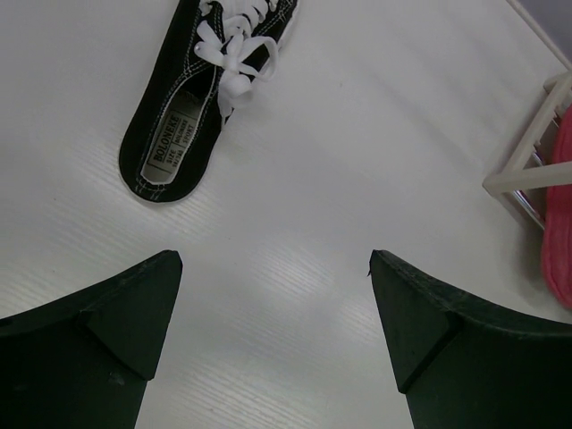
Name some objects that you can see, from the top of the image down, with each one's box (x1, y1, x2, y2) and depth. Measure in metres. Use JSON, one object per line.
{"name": "black canvas shoe", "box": [119, 0, 299, 202], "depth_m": 0.219}
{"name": "white rack", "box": [484, 72, 572, 228], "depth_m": 0.362}

